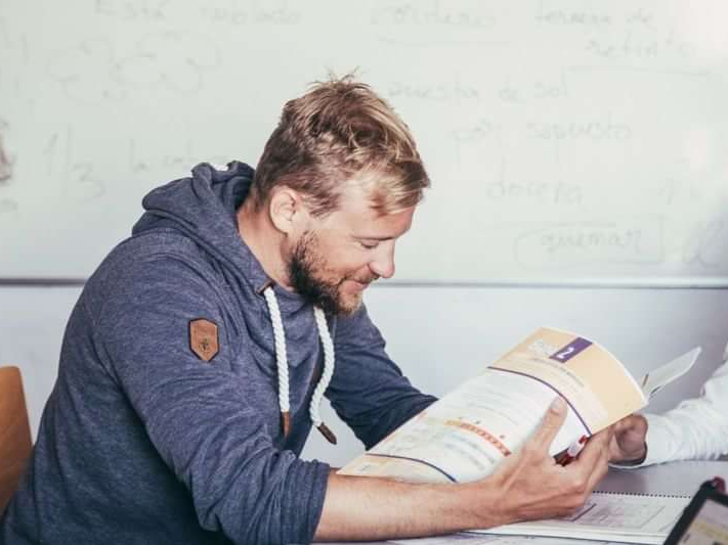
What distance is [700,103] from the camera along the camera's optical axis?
237 cm

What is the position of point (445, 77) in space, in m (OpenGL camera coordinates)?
(0.18, 0.44, -2.39)

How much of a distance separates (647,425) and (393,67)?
3.79 feet

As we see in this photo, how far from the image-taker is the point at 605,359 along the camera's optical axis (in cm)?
129

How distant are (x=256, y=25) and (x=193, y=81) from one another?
194 millimetres

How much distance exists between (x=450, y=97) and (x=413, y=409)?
0.97 metres

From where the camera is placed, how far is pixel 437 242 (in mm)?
2430

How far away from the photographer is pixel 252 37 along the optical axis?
2420mm

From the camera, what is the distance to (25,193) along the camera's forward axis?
2.51m

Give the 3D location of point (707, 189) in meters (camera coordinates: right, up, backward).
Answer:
(0.77, 0.19, -2.38)

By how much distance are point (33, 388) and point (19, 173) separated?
1.68 ft

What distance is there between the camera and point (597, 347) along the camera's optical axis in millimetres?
1302

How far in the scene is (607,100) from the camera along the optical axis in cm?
238

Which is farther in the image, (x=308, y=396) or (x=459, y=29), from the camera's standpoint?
(x=459, y=29)

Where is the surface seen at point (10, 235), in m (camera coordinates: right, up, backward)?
(-0.83, 0.09, -2.52)

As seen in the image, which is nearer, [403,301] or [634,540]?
[634,540]

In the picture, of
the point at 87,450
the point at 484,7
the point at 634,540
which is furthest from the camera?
the point at 484,7

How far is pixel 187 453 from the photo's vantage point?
1.19 m

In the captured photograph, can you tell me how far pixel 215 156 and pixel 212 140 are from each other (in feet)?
0.12

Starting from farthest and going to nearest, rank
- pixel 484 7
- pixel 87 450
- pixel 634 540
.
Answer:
1. pixel 484 7
2. pixel 87 450
3. pixel 634 540

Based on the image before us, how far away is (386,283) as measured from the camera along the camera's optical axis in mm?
2455

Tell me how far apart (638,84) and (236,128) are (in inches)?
35.8
